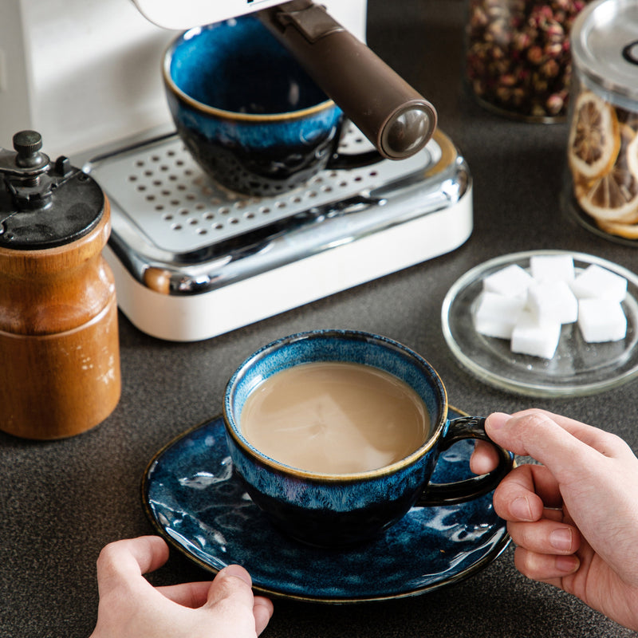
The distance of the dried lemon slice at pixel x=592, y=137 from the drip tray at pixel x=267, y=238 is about 19.4 cm.
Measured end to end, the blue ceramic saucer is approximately 15.4 cm.
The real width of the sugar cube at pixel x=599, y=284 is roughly 1.6 cm.
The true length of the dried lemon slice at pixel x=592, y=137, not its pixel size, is 4.7 cm.
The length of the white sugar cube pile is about 7.7 cm.
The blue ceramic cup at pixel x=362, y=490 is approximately 9.0 cm in width.
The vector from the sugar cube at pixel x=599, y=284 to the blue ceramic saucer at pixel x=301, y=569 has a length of 24.3 cm.
